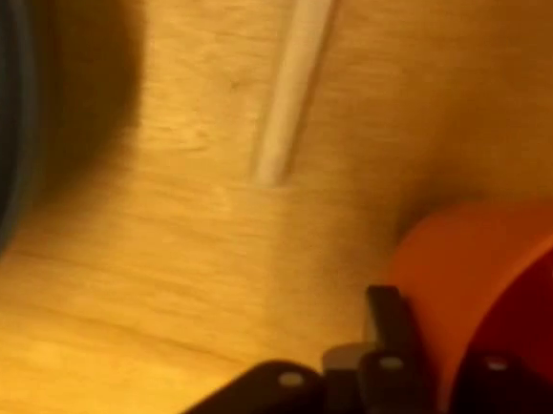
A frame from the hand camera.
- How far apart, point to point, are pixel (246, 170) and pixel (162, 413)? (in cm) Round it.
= 10
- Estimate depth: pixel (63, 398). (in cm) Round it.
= 26
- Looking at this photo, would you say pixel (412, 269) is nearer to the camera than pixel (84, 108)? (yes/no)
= yes
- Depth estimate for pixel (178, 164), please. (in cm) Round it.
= 23
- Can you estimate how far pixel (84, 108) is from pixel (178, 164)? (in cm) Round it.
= 4
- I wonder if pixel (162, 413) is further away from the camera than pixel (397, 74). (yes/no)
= yes
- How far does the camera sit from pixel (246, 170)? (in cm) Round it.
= 23
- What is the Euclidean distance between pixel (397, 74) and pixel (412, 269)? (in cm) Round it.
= 7
